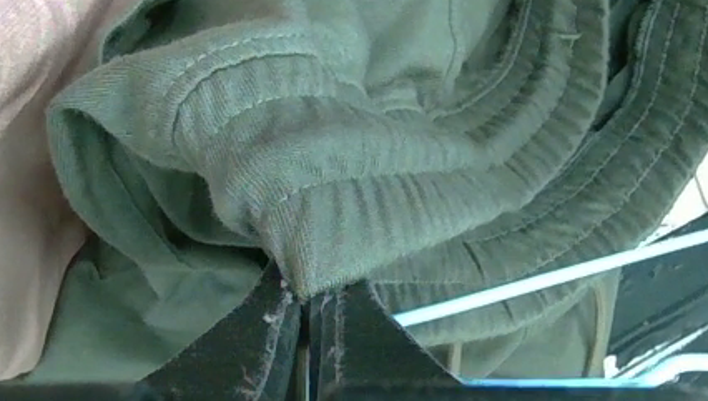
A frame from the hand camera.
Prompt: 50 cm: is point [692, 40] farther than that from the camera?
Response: No

